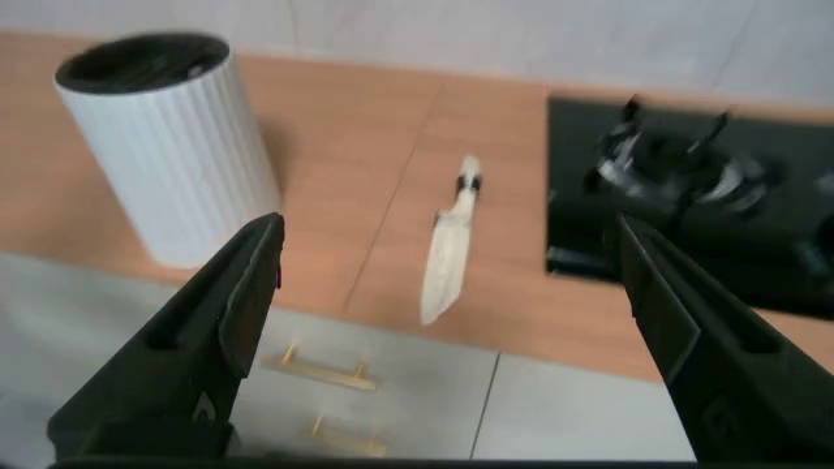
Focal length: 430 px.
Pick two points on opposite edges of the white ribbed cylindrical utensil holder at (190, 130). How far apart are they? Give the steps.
Real size ≈ 13.9 cm
Opposite edges: (107, 177), (247, 99)
Size in pixels = √((247 − 107)² + (177 − 99)²) = 160 px
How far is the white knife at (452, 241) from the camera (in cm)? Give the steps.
Real size ≈ 3.8 cm
Opposite edges: (432, 238), (468, 244)
Size in pixels = √((468 − 432)² + (244 − 238)²) = 36 px
Distance = focal length × real size / size in pixels = 430 × 3.8 / 36 = 45.4 cm
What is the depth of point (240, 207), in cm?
44.6
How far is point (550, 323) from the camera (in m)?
0.396
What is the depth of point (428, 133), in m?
0.598
